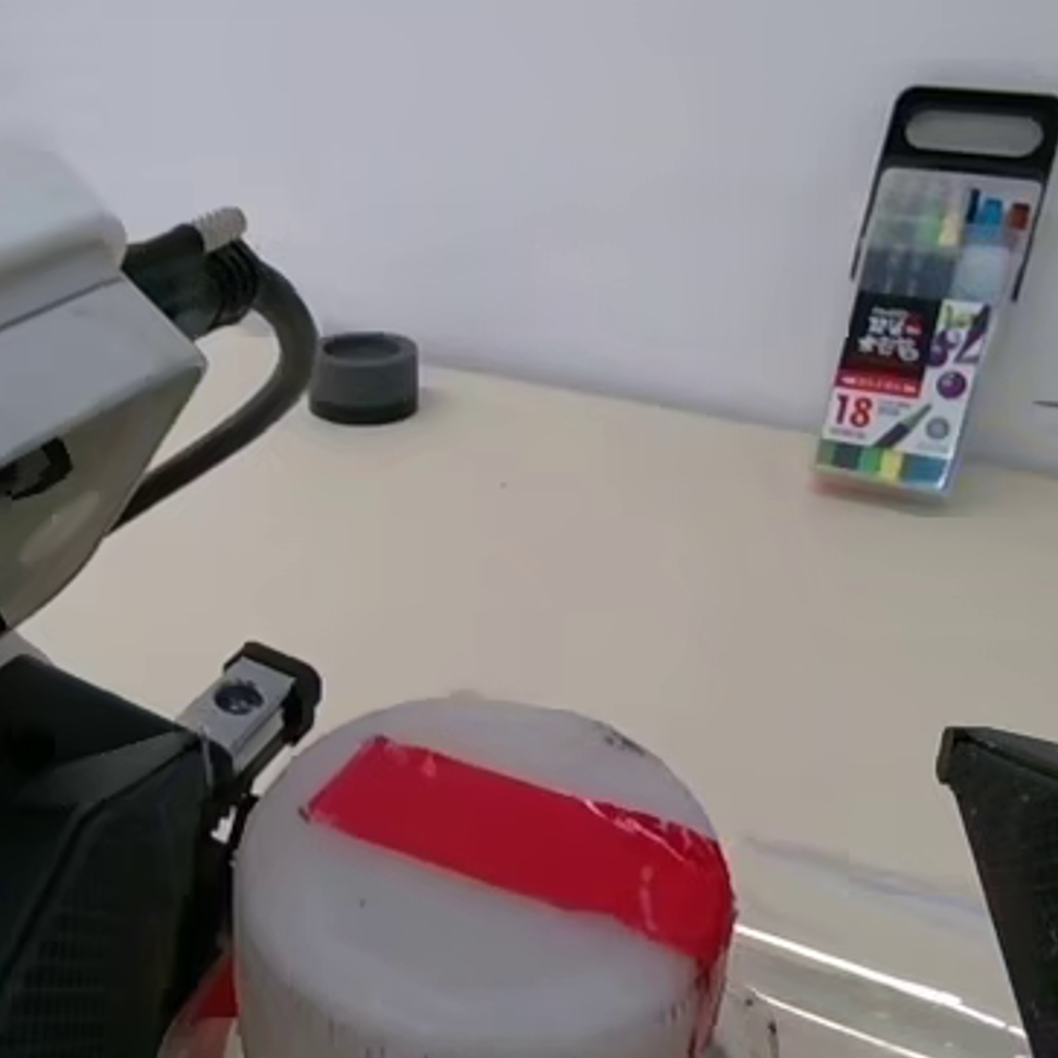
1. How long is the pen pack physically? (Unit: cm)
Looks like 20.3 cm.
